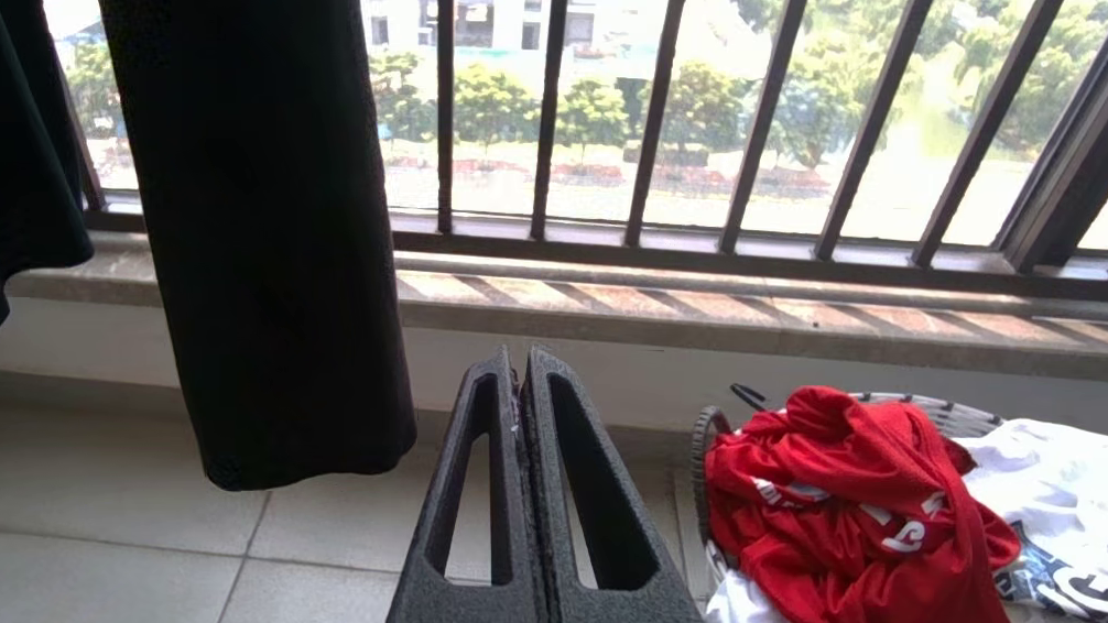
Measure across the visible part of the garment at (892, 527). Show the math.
True span ≈ 15.7 cm
Edges: (771, 601), (962, 485)
Span in pixels = sqrt((962 - 771)^2 + (601 - 485)^2) = 223 px
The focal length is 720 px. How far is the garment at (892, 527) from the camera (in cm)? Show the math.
Distance = focal length * true span / span in pixels = 720 * 15.7 / 223 = 50.7 cm
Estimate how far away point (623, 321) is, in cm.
91.9
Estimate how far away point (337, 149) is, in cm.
29.0
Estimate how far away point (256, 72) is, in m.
0.268
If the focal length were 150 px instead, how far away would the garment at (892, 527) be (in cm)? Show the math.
Distance = focal length * true span / span in pixels = 150 * 15.7 / 223 = 10.6 cm
